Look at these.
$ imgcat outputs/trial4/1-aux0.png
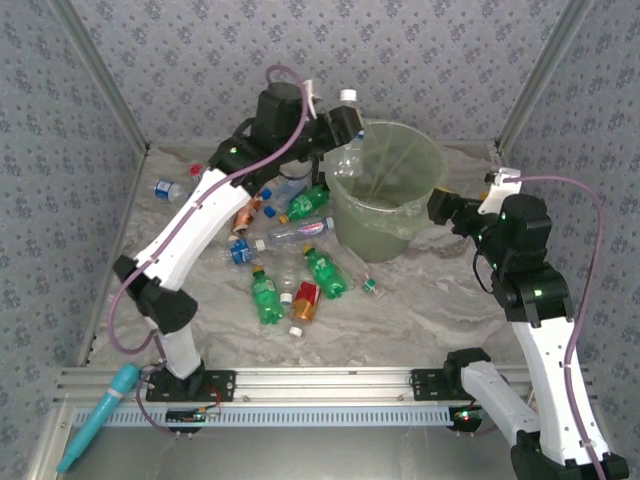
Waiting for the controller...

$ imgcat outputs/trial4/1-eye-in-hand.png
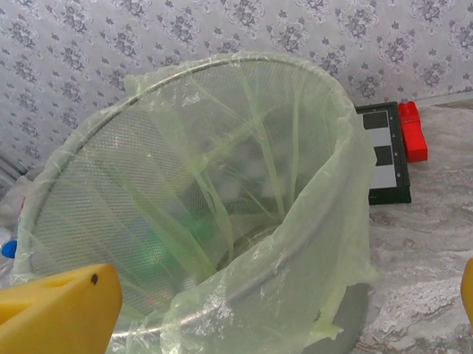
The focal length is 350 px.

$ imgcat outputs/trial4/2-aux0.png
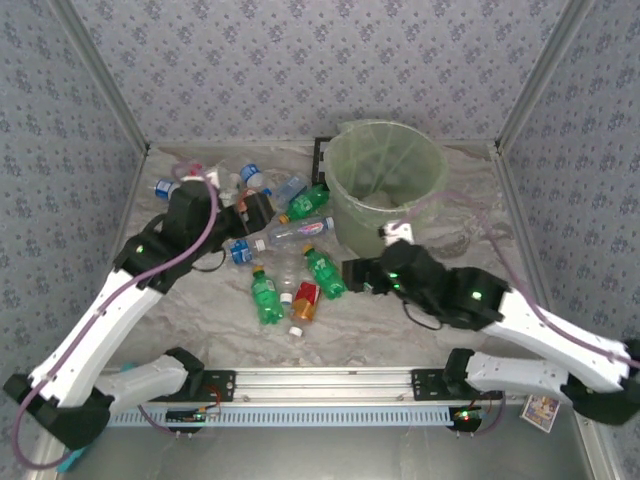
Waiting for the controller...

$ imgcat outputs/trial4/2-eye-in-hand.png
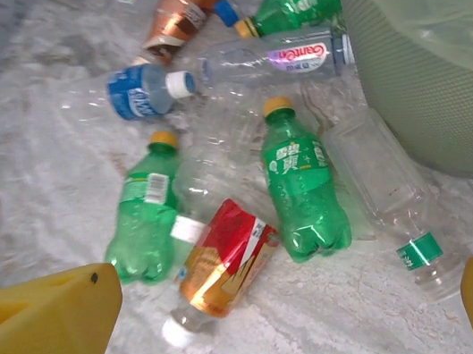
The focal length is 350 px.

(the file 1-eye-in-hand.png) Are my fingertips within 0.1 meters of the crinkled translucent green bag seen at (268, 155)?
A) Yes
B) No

B) No

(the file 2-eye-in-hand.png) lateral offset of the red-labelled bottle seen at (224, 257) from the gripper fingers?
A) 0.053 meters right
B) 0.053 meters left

B) 0.053 meters left

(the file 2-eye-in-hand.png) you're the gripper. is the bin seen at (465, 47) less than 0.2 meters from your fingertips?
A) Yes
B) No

A) Yes

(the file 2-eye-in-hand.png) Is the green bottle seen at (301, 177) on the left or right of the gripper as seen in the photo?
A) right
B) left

A) right

